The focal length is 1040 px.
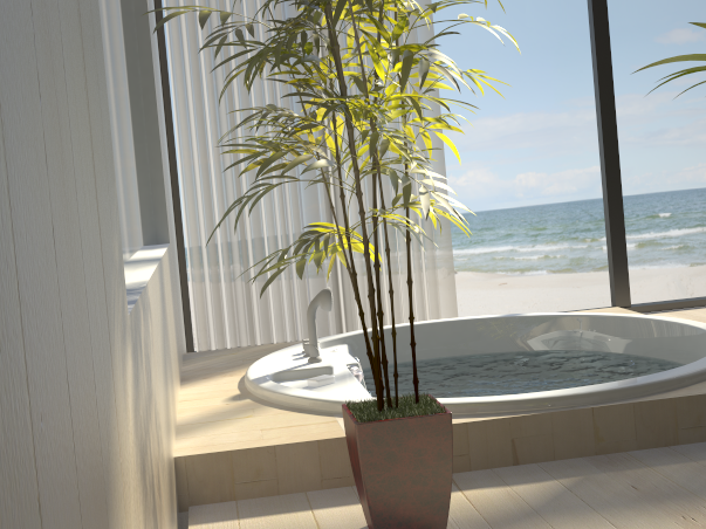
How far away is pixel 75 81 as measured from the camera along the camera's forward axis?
108 centimetres

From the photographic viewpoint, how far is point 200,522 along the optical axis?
2.42 metres

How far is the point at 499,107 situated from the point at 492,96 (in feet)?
0.61

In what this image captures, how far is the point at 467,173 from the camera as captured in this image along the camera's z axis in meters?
15.3

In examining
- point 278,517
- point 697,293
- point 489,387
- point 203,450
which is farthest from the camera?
point 697,293

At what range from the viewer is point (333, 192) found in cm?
466

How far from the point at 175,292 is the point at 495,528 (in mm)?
1878

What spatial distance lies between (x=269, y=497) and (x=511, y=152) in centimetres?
1313

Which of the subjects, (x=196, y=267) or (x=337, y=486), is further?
(x=196, y=267)

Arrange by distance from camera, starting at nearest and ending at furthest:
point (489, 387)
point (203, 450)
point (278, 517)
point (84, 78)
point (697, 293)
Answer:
point (84, 78)
point (278, 517)
point (203, 450)
point (489, 387)
point (697, 293)

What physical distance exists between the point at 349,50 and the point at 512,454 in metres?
1.09

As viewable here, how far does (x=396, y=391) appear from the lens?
2195 mm

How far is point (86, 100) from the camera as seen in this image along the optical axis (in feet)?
3.85

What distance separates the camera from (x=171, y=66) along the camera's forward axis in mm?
4503

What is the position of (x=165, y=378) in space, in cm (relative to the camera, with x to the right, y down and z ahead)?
(-45, 27, 247)

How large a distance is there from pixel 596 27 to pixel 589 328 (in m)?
1.62

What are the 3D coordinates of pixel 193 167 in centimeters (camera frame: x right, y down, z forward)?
(-70, -42, 451)

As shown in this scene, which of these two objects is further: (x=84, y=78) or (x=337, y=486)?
(x=337, y=486)

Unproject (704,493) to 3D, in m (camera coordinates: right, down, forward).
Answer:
(0.77, 0.50, 2.33)

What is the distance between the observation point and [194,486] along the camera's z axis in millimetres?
2542

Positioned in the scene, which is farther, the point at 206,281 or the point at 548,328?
the point at 206,281

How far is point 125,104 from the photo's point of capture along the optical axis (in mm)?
2654

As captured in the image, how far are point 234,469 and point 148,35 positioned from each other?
1.76 metres
